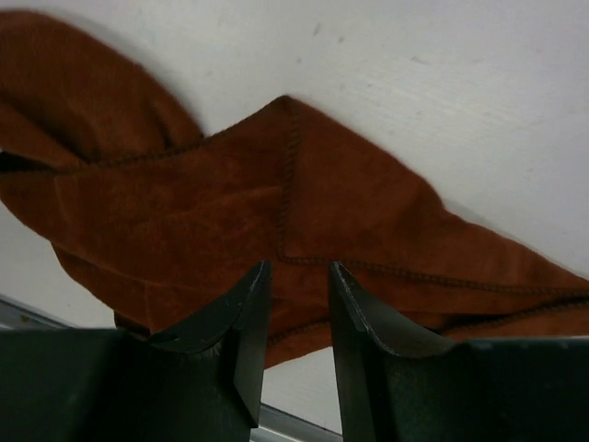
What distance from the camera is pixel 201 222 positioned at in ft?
0.75

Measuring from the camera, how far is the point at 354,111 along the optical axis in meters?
0.23

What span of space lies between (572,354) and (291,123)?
211mm

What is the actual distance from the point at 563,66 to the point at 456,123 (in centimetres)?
6.6

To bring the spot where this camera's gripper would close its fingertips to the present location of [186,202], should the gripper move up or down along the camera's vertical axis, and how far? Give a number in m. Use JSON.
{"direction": "up", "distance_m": 0.034}

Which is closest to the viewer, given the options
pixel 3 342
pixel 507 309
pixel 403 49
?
pixel 3 342

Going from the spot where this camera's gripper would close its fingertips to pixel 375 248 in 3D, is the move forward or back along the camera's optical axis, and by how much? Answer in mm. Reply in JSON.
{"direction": "forward", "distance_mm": 87}

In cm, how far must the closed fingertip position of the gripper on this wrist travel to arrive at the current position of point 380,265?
10.1

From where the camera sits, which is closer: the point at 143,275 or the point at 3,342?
the point at 3,342

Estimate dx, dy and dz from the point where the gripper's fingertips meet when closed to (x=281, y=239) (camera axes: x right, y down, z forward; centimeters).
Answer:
(-1.2, -0.9, 8.5)

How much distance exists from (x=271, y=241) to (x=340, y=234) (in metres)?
0.04

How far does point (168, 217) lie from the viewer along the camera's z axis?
225 millimetres

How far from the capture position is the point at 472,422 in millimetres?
33

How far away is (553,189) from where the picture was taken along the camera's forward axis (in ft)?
0.74

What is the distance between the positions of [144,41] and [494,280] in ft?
0.89

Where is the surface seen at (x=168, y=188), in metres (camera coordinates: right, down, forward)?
(-0.083, -0.024, 0.225)

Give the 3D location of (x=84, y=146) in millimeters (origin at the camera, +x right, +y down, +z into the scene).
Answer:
(-144, -53, 237)

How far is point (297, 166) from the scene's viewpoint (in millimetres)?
230

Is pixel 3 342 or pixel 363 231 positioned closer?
pixel 3 342

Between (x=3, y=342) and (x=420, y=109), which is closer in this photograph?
(x=3, y=342)

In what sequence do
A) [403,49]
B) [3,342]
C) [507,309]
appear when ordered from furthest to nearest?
[507,309] > [403,49] > [3,342]

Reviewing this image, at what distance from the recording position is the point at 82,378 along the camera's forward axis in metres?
0.03

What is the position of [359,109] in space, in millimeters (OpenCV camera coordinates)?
(36, -74, 227)

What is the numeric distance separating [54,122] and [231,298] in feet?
0.70

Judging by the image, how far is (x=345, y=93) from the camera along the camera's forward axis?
22.6 cm

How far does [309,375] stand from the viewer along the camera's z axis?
0.28 m

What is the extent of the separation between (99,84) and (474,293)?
10.65 inches
